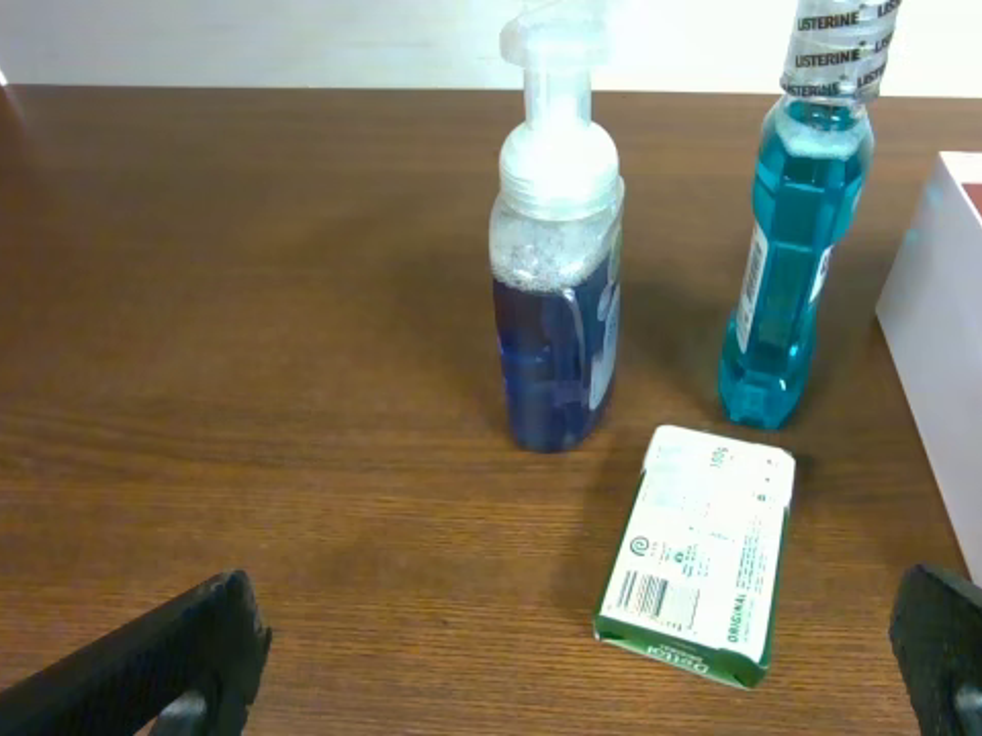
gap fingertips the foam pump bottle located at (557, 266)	15.0 centimeters
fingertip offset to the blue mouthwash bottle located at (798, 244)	7.7 centimeters right, 0.8 centimeters up and 16.3 centimeters forward
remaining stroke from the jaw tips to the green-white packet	11.3 centimeters
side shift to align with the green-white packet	4.1 centimeters right
